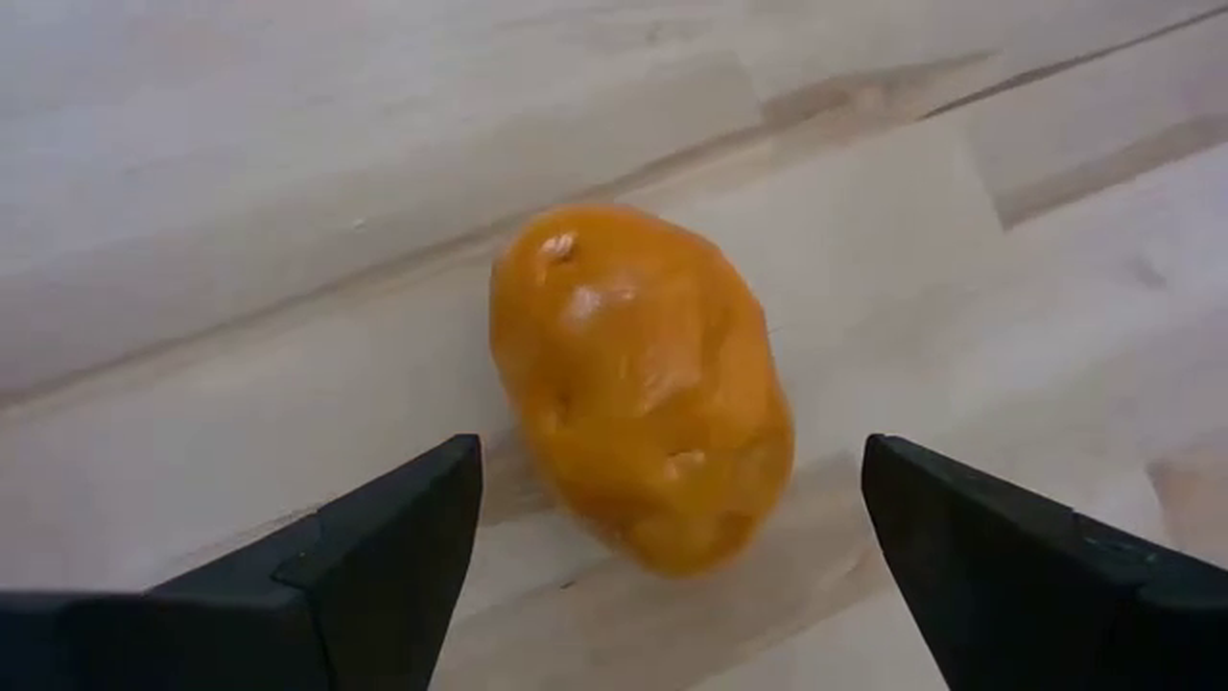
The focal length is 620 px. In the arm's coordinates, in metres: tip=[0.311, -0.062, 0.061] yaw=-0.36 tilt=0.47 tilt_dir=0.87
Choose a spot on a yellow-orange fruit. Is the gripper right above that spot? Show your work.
Yellow-orange fruit: pixel (628, 334)
Going straight down, the gripper lands at: (655, 453)
Offset right in the image ≈ -0.005 m
Offset up in the image ≈ 0.024 m
Image right, in the arm's axes = (cos(yaw), sin(yaw)) = (cos(-0.36), sin(-0.36)) = (0.936, -0.352)
Image up, in the arm's axes = (-sin(yaw), cos(yaw)) = (0.352, 0.936)
Move = offset right × image right + offset up × image up = -0.005 × (0.936, -0.352) + 0.024 × (0.352, 0.936) = (0.004, 0.024) m
Goal = tip + move = (0.311, -0.062) + (0.004, 0.024) = (0.315, -0.038) m
Distance to move = √(0.004² + 0.024²) = 0.024 m
Lined up (within 0.02 m)? 0.024 ≥ 0.02, so no
